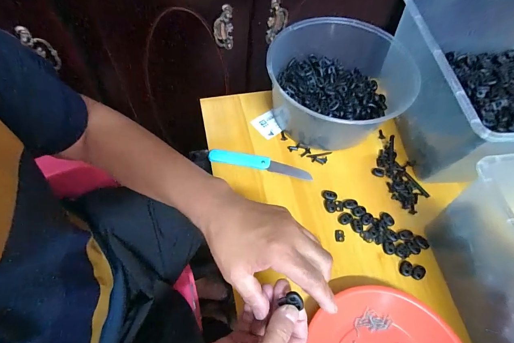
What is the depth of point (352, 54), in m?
0.435
